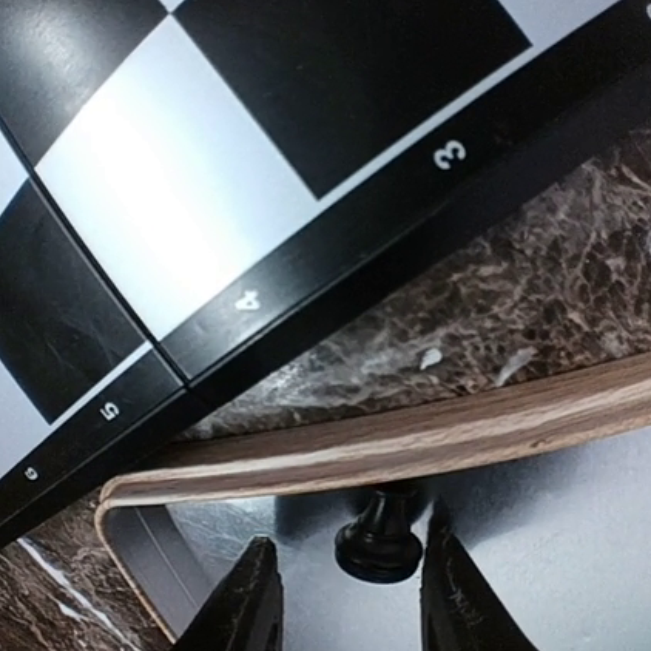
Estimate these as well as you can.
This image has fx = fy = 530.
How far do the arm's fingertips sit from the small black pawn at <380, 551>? 0.5 inches.
